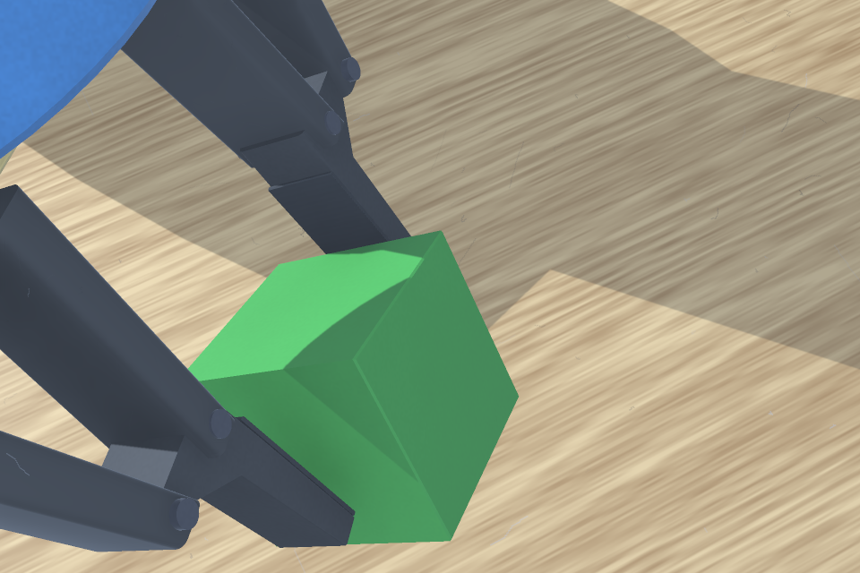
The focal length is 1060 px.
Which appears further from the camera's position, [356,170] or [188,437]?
[356,170]

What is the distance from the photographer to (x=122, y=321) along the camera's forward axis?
0.148m

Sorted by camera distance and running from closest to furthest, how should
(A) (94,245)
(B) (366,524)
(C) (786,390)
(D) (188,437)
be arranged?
(D) (188,437) → (B) (366,524) → (C) (786,390) → (A) (94,245)

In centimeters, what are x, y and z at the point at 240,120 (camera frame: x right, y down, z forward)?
(-3.5, -3.1, 19.7)

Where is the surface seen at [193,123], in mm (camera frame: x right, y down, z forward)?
(-79, -54, 353)

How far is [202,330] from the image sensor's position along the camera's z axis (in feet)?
1.047

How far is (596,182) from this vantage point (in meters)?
0.340

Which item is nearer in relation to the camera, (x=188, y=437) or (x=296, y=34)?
(x=188, y=437)

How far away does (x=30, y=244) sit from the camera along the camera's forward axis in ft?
0.450

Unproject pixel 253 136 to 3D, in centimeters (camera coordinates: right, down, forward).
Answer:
(-3.3, -2.8, 20.1)

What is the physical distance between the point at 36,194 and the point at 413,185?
12.1 cm

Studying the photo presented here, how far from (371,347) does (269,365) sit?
2.0cm

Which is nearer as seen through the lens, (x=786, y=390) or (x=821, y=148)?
(x=786, y=390)

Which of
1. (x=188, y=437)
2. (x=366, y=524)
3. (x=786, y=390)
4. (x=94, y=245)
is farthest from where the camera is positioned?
(x=94, y=245)

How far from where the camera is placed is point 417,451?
0.188 metres

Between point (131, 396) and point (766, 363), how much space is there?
0.211m

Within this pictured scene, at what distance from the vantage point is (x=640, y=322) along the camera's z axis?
0.318m

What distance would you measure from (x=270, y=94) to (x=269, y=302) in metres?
0.045

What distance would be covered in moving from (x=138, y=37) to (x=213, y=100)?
0.71 inches

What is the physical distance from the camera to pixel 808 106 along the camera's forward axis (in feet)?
1.155

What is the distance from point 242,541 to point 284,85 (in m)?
0.149

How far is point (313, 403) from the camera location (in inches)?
7.34

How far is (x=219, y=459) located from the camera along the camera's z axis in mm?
165
